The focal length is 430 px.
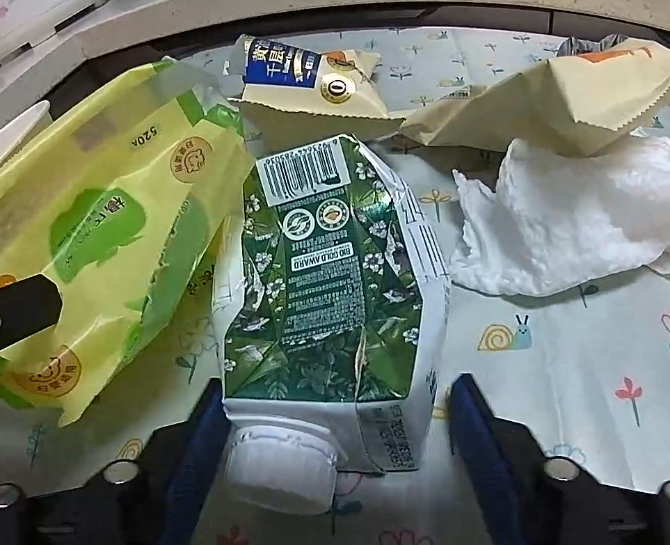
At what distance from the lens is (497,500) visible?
76mm

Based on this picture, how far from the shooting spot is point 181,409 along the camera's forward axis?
142mm

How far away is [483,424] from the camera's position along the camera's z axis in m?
0.09

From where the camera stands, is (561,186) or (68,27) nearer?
(561,186)

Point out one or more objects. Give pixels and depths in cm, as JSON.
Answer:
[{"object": "flattened green milk carton", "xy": [332, 284], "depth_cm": 13.1}, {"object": "beige paper bag", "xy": [570, 103], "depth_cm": 10.5}, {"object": "blue-labelled packet", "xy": [304, 82], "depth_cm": 18.9}, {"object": "crumpled white tissue", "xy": [604, 221], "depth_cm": 12.5}]

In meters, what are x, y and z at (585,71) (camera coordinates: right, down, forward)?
(0.077, -0.063, 0.107)

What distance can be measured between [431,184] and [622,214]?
92 millimetres

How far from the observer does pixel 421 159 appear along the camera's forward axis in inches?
8.17

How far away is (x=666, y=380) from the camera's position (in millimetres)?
112

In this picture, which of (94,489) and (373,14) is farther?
(373,14)

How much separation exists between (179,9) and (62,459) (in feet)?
1.30

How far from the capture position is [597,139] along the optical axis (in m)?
0.11

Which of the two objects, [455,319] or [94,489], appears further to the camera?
[455,319]

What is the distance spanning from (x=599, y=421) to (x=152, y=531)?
4.94 inches

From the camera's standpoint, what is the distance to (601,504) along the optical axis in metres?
0.06

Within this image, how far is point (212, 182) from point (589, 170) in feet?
0.43

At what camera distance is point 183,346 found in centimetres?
16.0

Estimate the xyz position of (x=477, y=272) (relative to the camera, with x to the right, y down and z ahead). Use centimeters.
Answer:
(5.2, 0.0, 15.1)
